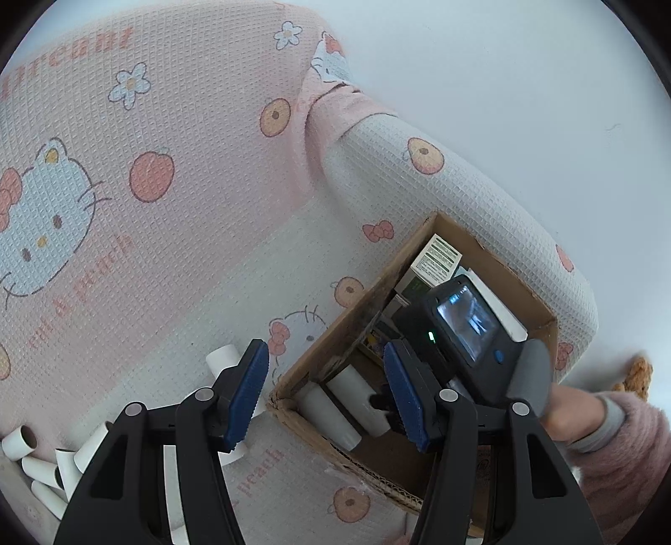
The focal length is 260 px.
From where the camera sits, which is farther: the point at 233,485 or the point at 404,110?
the point at 404,110

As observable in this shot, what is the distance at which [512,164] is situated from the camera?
29.8 centimetres

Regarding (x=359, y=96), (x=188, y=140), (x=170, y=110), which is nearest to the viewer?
(x=170, y=110)

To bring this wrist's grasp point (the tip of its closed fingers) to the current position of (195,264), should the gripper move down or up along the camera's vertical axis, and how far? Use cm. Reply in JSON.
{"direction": "up", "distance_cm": 5.6}

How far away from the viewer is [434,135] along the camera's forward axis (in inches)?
13.67

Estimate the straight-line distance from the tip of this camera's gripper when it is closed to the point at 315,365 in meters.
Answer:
0.078

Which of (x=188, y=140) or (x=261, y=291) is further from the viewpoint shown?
(x=261, y=291)

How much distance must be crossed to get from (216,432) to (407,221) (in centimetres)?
34.9

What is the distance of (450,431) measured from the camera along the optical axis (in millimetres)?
59

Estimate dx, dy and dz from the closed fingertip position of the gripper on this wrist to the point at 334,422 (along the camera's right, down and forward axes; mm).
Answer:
(6, 137, 146)

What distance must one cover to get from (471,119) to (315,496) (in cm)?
58.9

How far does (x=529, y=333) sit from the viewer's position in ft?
0.919

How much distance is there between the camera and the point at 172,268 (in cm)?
30.5

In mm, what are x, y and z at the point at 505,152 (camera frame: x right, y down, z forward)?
(275, -199, 295)

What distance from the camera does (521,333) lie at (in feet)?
0.875

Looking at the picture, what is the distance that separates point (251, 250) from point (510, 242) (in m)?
0.379

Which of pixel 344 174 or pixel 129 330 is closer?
pixel 129 330

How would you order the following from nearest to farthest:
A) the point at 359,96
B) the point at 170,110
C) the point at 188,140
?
the point at 170,110
the point at 188,140
the point at 359,96

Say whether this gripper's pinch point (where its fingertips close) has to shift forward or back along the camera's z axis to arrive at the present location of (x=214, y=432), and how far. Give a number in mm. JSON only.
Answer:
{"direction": "back", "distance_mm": 68}

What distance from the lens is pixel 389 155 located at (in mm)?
308

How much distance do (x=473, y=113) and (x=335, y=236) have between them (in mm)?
317

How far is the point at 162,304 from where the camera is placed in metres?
0.299

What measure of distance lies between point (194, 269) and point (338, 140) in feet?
0.906

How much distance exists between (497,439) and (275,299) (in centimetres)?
35.8

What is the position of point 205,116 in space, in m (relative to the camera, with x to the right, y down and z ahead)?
(-0.162, -0.214, 0.258)

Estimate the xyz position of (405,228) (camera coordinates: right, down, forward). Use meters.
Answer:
(0.111, -0.075, 0.360)

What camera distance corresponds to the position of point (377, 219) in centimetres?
38.2
